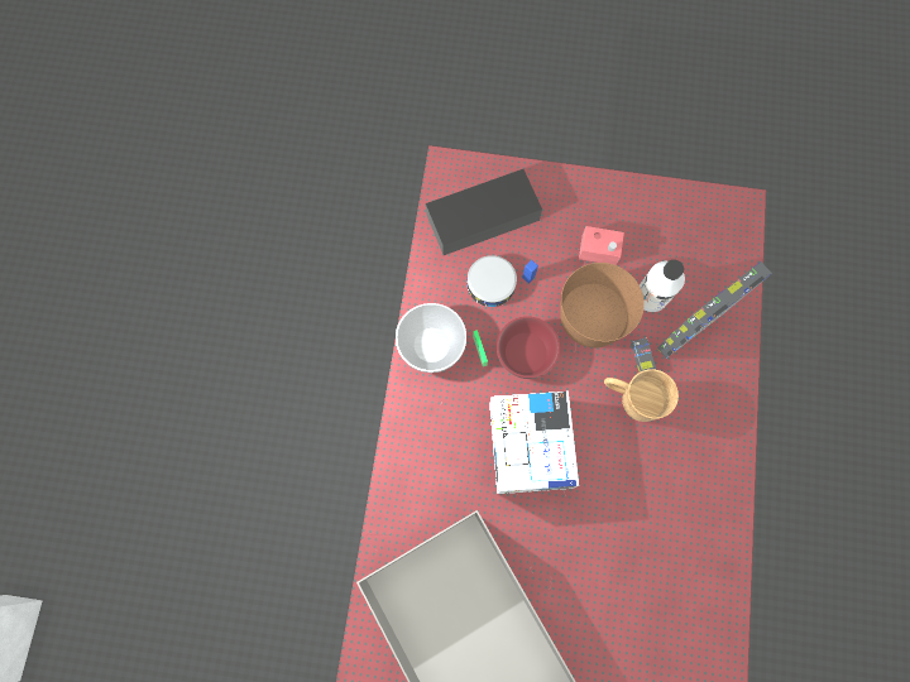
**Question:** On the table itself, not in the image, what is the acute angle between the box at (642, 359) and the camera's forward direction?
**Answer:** ~14 deg

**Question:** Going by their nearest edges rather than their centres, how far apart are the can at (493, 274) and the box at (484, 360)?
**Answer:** ~2 inches

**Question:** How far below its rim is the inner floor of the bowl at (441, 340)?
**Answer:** ~2 inches

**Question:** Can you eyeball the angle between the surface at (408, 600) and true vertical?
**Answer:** ~90 deg

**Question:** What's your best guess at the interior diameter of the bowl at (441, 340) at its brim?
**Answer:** ~4 inches

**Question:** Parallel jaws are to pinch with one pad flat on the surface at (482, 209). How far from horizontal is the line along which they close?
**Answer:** ~90 deg

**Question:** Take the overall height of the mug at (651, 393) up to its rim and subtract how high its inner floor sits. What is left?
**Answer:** ~2 inches

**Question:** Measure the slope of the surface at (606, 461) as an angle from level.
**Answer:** ~0 deg

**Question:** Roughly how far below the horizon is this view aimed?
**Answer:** ~75 deg

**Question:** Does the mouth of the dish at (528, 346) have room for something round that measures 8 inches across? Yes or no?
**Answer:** No

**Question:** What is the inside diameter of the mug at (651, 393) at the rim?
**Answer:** ~3 inches

